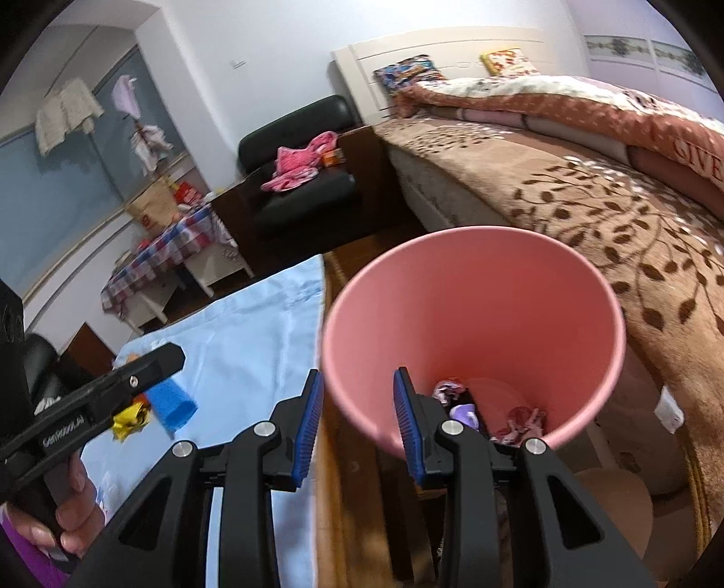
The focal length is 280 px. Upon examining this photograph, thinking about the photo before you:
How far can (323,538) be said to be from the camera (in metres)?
0.125

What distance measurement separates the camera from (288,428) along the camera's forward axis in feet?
0.257

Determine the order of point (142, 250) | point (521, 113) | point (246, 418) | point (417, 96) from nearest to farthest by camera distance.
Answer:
point (246, 418) < point (521, 113) < point (417, 96) < point (142, 250)

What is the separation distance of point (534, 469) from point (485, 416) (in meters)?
0.305

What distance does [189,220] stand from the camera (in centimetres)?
128.7

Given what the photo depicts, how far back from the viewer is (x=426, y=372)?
0.334m

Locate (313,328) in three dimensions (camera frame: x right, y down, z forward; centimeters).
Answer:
(-4.5, 2.0, 26.8)

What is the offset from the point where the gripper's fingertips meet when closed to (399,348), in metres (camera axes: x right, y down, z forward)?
(0.040, 0.006, 0.160)

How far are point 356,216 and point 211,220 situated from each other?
792 mm

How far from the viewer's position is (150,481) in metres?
0.046

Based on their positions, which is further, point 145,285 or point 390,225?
point 145,285

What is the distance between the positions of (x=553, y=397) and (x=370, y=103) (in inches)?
72.94

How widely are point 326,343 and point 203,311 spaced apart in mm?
296

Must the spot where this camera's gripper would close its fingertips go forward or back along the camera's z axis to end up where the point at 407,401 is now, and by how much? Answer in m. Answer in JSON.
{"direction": "back", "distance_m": 0.032}

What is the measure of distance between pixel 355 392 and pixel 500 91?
0.816m

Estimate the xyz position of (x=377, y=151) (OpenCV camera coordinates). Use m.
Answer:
(0.079, -0.727, 1.152)

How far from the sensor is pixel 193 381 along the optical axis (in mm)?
295

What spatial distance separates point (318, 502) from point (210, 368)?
8.93 inches

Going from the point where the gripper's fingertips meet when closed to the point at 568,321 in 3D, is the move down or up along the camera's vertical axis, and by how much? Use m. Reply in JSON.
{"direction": "up", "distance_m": 0.024}

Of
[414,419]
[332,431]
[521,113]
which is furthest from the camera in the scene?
[521,113]

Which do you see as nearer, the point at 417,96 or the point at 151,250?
the point at 417,96

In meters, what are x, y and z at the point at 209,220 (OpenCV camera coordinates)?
(-0.827, -0.473, 1.315)

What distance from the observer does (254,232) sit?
135.4 cm

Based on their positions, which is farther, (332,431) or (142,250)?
(142,250)

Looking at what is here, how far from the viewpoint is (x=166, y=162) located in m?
1.566

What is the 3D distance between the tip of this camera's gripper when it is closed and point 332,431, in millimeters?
93

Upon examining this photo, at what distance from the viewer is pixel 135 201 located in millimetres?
1352
